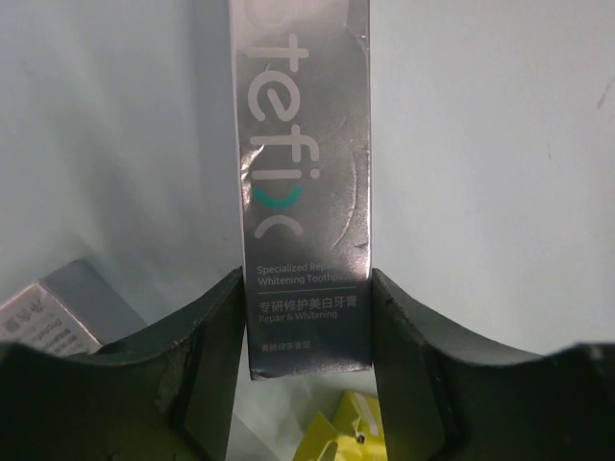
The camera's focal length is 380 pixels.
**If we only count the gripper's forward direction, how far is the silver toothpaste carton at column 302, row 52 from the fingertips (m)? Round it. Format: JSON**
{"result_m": 0.03}

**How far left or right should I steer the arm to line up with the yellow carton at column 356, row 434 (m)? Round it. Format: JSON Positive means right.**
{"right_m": 0.02}

